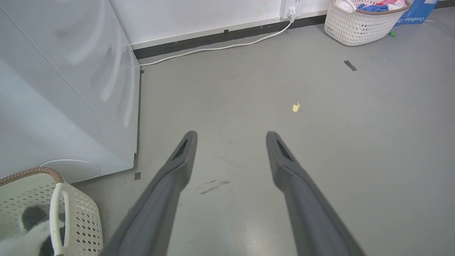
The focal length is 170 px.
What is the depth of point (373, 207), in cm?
38.4
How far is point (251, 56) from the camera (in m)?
0.738
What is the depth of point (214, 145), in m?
0.498
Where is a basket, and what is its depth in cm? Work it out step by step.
Position in the image: (357, 27)
Edges: (325, 22), (395, 22)
Apparent size = 395 - 325 = 70 px
Real size: about 28.3 cm
Distance from the camera = focal length * real size / apparent size = 170 * 28.3 / 70 = 68.7 cm
